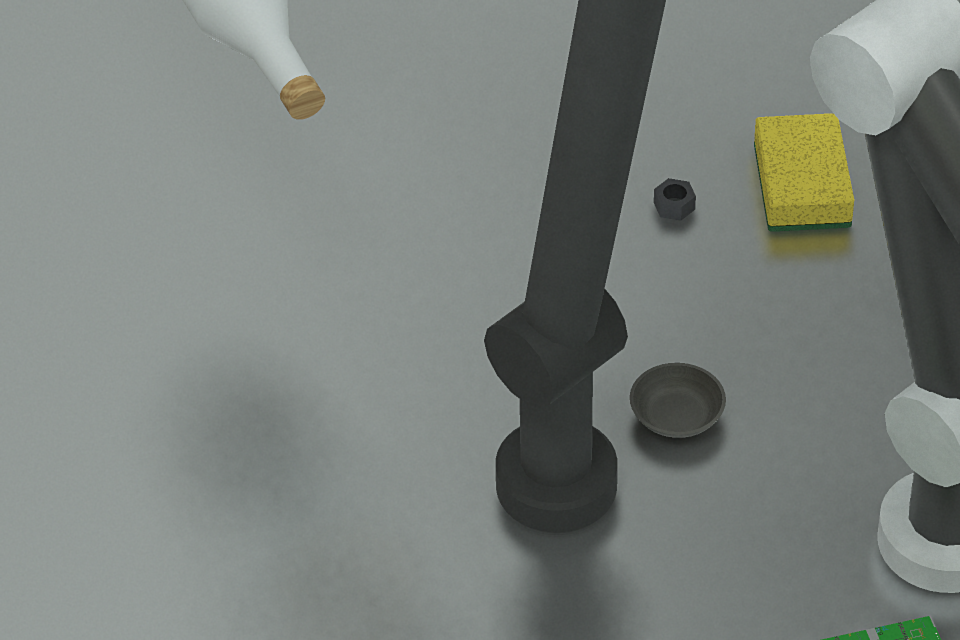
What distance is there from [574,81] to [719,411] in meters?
0.493

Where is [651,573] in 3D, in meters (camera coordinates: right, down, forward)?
(0.133, 0.197, 2.312)

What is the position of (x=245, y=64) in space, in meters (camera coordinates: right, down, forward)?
(-0.215, -0.234, 2.723)

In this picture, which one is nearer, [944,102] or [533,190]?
[944,102]

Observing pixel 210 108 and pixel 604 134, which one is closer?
pixel 604 134

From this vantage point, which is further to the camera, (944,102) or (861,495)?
(861,495)

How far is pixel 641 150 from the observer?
2.635 metres

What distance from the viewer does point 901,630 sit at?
88.02 inches

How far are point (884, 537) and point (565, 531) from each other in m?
0.248

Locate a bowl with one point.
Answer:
(677, 399)

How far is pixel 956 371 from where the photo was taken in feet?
7.074

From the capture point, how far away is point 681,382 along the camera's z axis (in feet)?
7.988

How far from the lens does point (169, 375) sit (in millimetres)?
2464

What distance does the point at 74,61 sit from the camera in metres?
2.731

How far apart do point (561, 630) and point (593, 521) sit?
0.348 feet

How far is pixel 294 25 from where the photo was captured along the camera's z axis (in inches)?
108.61

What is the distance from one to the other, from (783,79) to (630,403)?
0.434m

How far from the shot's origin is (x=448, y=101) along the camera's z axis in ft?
8.805
